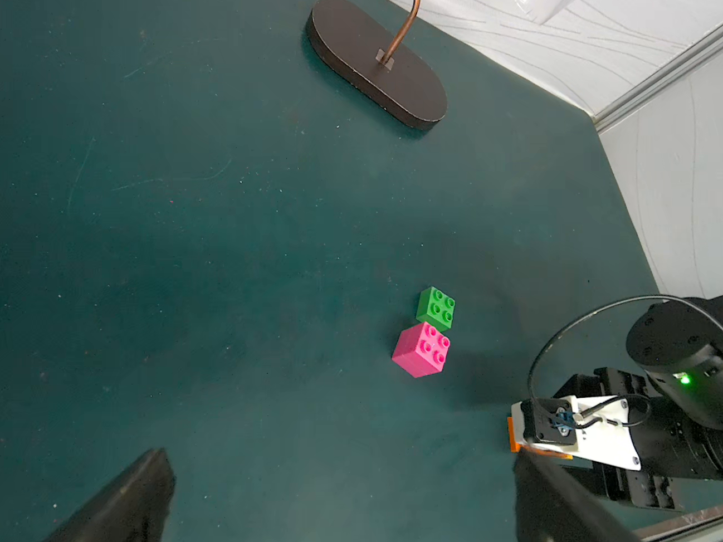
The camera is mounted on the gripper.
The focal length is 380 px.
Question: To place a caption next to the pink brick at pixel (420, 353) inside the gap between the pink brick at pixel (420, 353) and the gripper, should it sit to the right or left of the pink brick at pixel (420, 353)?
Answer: left

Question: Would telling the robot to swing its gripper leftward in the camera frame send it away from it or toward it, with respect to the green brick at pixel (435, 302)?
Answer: away from it

